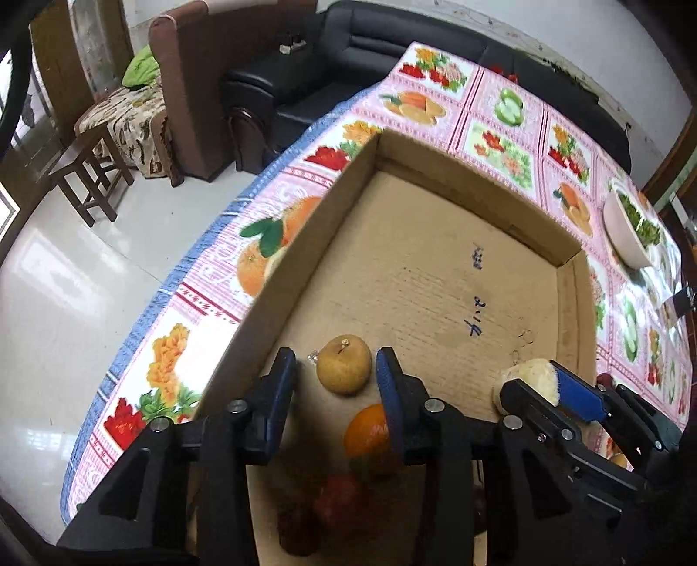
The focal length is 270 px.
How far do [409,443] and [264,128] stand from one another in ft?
3.975

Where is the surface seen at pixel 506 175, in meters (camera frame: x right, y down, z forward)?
(0.185, -0.120, 0.230)

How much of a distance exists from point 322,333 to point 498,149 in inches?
11.85

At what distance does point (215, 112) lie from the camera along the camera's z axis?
36.71 inches

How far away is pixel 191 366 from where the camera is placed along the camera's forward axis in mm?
127

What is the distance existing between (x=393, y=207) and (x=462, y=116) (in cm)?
22.0

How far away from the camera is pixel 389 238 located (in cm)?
17.3

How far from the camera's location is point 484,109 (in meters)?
0.270

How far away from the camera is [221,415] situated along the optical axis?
0.072m

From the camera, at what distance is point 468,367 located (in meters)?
0.139

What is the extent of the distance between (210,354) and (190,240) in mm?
1141

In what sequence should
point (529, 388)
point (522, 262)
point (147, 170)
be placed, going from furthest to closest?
point (147, 170) > point (522, 262) > point (529, 388)

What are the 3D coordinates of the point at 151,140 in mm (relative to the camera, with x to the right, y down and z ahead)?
(-934, -738, 976)

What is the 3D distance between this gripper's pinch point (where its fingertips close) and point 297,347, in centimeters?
2.1

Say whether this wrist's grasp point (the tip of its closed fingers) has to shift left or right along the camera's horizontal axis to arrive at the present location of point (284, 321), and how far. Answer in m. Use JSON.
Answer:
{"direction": "left", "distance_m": 0.027}

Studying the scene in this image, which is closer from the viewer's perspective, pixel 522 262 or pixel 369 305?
pixel 369 305

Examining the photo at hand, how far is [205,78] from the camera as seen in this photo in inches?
29.55

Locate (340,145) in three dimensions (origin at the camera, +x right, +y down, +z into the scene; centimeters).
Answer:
(0.5, -12.6, 21.8)

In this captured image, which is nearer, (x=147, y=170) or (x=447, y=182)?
(x=447, y=182)

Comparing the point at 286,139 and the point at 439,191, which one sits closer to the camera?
the point at 439,191

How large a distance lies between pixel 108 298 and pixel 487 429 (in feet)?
4.609

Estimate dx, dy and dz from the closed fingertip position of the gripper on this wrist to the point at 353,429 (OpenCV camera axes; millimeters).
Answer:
(8, 26, -29)

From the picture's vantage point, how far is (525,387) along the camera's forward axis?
10.2 cm

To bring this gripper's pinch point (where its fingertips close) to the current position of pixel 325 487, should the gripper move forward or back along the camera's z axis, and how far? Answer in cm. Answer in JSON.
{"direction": "back", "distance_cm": 4.1}

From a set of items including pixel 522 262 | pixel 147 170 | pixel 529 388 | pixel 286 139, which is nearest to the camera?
pixel 529 388

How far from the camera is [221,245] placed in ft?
0.533

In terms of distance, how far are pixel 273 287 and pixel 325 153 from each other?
0.485 ft
